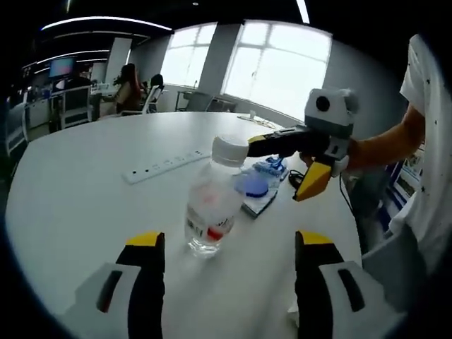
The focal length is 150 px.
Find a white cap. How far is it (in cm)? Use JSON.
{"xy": [229, 148], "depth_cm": 12.3}
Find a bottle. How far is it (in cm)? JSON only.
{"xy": [215, 195], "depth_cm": 13.5}
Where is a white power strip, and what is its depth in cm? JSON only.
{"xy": [135, 176], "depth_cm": 30.3}
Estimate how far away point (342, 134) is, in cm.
15.8
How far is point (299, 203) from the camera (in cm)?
39.2
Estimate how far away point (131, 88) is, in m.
1.351
